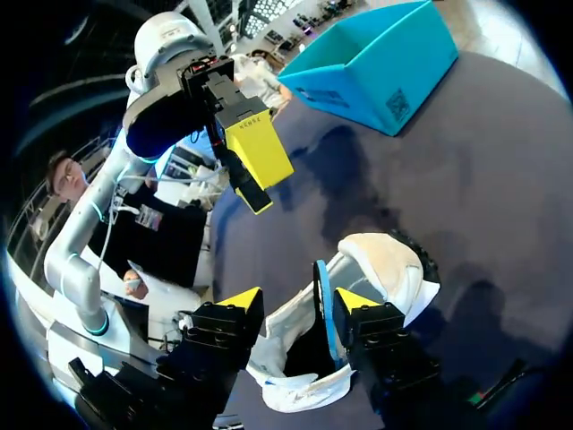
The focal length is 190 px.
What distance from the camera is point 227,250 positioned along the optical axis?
571 millimetres

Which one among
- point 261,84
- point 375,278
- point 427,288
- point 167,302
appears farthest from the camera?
point 167,302

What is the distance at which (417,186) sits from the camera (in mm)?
206

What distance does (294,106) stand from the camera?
610 millimetres

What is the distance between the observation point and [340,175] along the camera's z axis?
0.32 meters

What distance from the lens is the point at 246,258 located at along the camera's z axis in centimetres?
45.8

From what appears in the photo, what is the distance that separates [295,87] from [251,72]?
1224 mm

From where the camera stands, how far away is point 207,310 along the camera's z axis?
7.8 cm

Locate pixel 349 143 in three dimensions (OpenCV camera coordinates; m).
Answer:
(0.095, -0.144, 0.326)

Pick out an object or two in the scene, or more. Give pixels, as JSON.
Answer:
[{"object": "dark insole", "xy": [320, 322]}]

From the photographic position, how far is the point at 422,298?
14.0cm

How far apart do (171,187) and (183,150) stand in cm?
100.3

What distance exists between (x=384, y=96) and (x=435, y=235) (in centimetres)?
19.3

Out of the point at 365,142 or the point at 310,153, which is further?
the point at 310,153

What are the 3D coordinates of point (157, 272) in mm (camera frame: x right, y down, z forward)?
(-633, 234, 641)

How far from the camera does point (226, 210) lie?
0.72 m

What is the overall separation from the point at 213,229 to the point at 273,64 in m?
6.36

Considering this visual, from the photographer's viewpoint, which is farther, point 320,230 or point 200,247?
point 200,247
